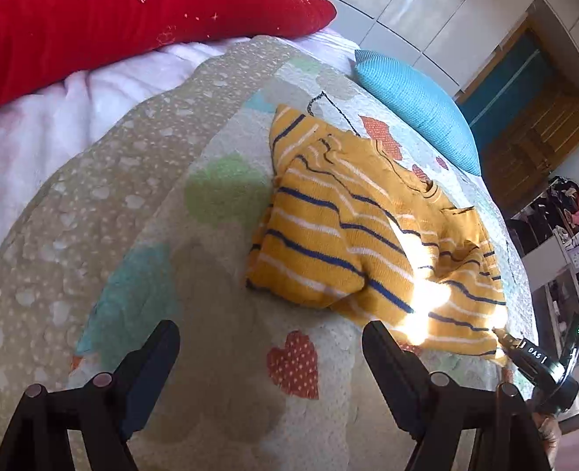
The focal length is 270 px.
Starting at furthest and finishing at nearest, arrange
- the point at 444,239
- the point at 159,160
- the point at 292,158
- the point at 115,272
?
1. the point at 444,239
2. the point at 292,158
3. the point at 159,160
4. the point at 115,272

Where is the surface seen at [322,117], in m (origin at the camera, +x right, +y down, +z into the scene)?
(0.054, -0.187, 0.399)

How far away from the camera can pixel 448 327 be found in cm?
22.9

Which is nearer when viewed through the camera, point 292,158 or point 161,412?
point 161,412

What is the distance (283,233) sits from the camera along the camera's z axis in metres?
0.185

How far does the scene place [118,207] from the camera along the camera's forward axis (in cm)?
16.1

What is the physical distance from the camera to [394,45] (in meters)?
1.555

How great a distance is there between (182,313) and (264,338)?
54 millimetres

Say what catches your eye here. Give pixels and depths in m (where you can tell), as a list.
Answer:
- blue pillow (418, 104): 0.541 m
- white blanket (10, 140)
- quilted bedspread (195, 289): 0.160 m
- wooden door (537, 122)
- red pillow (76, 21)

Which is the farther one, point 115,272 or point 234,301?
point 234,301

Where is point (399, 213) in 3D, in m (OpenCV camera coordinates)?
(0.124, -0.026, 0.285)

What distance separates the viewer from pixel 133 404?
0.192ft

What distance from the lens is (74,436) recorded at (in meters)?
0.077

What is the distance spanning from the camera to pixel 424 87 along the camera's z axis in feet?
1.769

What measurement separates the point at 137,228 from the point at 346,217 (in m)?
0.158

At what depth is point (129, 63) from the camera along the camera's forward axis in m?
0.270

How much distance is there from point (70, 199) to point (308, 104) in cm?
36.8

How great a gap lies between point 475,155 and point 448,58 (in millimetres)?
1652
